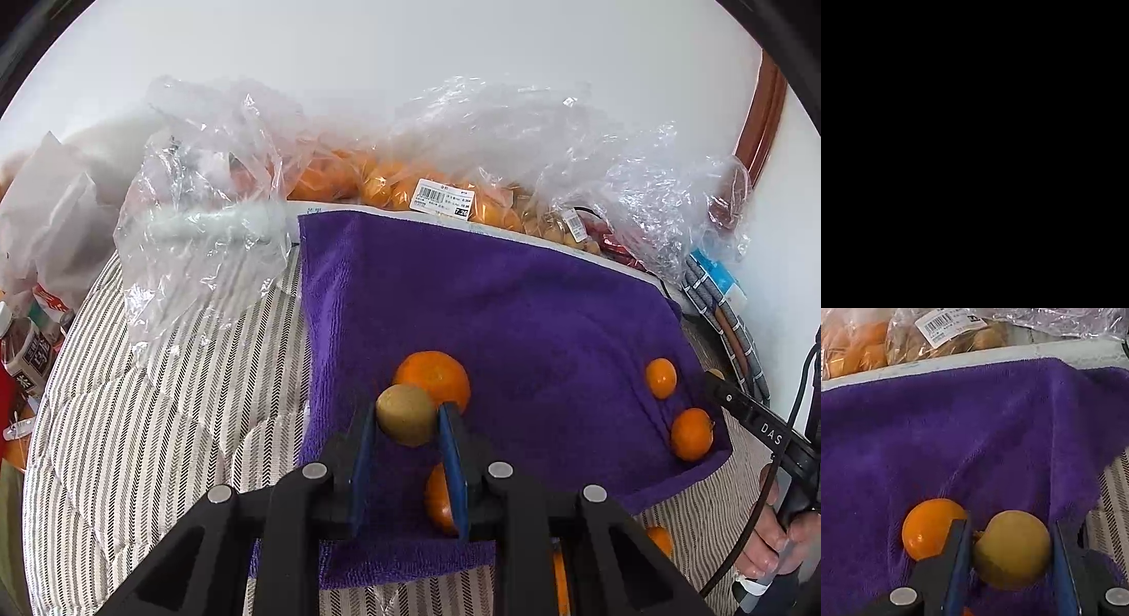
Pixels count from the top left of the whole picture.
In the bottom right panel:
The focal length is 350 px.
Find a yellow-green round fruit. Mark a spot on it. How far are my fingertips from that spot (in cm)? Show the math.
Where the fingertips would meet: pixel (1013, 537), depth: about 12.9 cm
Yellow-green round fruit: pixel (1013, 550), depth: about 10.9 cm
Forward = object depth - fingertip depth = 10.9 - 12.9 = -2.0 cm
Right of the fingertips: about 0.0 cm
Down from the fingertips: about -0.1 cm
Distance = sqrt(forward^2 + right^2 + down^2) = sqrt((-2.0)^2 + 0.0^2 + (-0.1)^2) = 2.0 cm
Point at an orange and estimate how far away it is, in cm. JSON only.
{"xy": [930, 527], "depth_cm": 15.5}
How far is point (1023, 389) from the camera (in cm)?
21.9
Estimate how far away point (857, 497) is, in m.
0.208
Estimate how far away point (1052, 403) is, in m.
0.203
